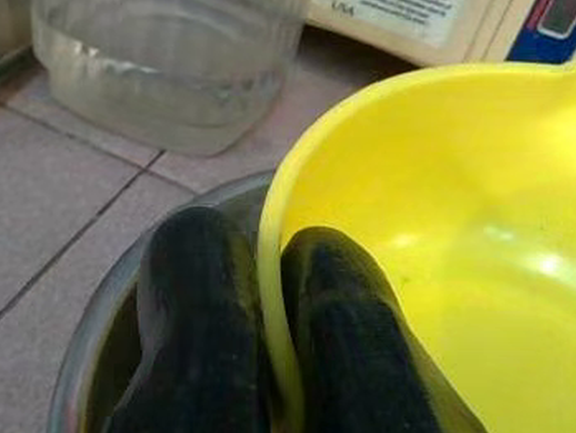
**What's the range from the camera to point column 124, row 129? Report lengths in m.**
Approx. 0.217 meters.

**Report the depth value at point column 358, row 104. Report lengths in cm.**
Approx. 11.9 centimeters.

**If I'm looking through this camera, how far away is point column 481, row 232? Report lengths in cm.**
Approx. 15.7 centimeters.

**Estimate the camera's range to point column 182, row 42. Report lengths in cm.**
Approx. 21.1 centimeters.

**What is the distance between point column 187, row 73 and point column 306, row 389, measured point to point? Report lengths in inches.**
Approx. 6.3 inches.

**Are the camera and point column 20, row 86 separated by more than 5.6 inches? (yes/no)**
Yes.

